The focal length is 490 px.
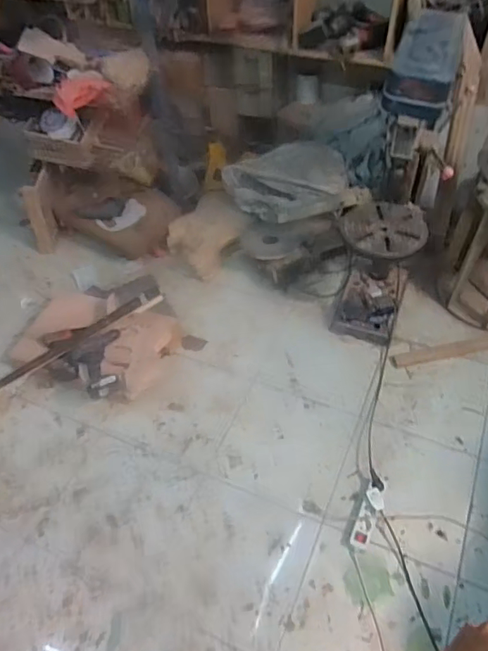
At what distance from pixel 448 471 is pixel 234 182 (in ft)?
4.611

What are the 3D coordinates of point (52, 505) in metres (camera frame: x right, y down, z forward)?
(-0.602, 0.574, 1.547)

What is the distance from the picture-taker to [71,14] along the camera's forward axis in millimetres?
2349

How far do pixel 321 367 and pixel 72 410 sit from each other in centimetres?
91.3

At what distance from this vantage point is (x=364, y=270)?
80.52 inches

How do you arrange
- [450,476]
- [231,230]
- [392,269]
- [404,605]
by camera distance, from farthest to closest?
[231,230], [392,269], [450,476], [404,605]

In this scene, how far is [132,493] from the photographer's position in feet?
5.081

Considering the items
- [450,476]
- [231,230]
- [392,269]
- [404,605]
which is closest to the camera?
[404,605]

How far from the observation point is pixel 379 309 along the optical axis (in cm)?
182.3

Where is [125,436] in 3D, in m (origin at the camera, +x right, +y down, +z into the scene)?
(-0.399, 0.383, 1.669)

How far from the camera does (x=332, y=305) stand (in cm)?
196.5

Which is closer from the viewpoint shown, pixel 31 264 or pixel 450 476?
pixel 450 476

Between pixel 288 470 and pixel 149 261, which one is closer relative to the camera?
pixel 288 470

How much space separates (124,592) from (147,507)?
0.241 m

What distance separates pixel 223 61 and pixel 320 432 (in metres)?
1.673

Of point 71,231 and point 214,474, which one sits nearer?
point 214,474

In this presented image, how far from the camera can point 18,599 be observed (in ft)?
4.466

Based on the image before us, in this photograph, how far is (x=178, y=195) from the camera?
7.512 feet

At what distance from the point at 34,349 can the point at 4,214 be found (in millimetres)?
943

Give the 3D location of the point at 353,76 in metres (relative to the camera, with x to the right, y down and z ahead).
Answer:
(0.467, -1.044, 2.140)

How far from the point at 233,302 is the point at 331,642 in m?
1.223

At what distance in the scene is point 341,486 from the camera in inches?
59.58

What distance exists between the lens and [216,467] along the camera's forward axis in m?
1.587
